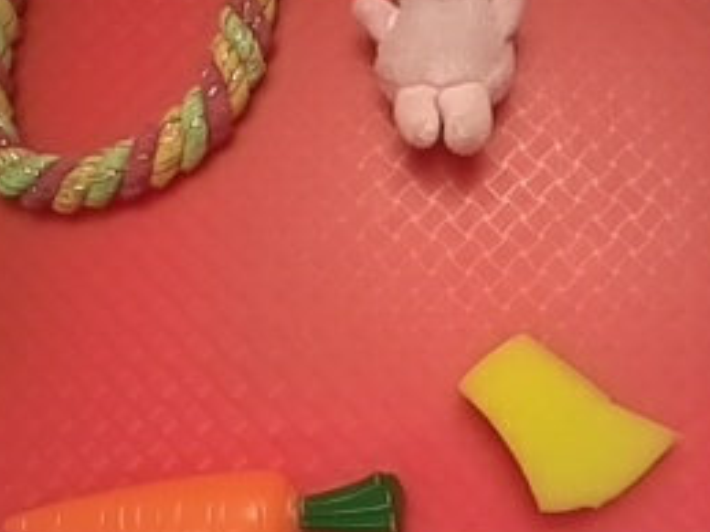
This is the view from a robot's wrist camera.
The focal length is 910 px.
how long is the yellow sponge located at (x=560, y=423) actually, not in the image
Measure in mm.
57
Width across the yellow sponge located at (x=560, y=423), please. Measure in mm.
33
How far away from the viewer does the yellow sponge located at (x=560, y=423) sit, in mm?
259
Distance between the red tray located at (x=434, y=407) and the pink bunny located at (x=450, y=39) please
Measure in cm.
10.9
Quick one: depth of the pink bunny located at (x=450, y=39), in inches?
10.4
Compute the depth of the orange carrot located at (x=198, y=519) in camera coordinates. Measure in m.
0.259
